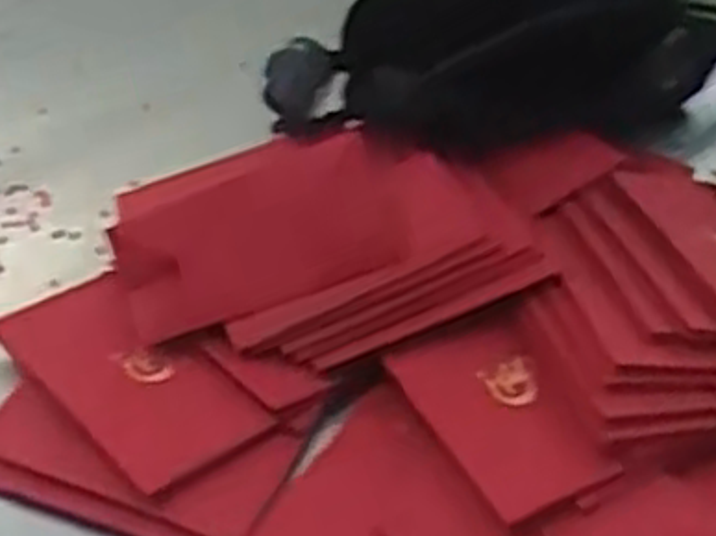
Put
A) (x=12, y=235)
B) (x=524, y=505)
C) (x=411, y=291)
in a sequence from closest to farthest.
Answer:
(x=524, y=505), (x=411, y=291), (x=12, y=235)

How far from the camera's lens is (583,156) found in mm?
708

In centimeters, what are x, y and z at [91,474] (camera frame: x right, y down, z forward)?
(-12.2, 9.5, 58.2)

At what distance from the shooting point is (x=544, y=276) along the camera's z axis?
0.635 m

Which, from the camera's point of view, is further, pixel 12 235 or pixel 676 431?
pixel 12 235

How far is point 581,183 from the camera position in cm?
70.2

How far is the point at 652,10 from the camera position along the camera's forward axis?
2.374ft

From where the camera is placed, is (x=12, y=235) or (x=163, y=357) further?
(x=12, y=235)

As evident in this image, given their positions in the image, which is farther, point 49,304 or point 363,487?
point 49,304

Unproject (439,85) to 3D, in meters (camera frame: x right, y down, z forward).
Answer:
(0.047, -0.104, 0.692)

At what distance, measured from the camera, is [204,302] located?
2.033 feet

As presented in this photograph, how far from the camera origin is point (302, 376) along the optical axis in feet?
2.028

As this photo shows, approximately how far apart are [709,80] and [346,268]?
36.1cm

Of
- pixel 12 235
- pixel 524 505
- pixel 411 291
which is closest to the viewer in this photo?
pixel 524 505

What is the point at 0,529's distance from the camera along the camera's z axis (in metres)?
0.571

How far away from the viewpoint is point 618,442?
0.574 m

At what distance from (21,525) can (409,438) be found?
18.1cm

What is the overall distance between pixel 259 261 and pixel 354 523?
13.8 cm

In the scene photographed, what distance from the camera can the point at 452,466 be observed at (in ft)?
1.939

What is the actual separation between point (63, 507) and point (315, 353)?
0.452 ft

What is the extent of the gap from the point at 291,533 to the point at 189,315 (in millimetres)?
125

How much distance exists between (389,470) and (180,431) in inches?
4.02

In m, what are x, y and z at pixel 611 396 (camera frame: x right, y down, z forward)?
(0.120, 0.061, 0.578)
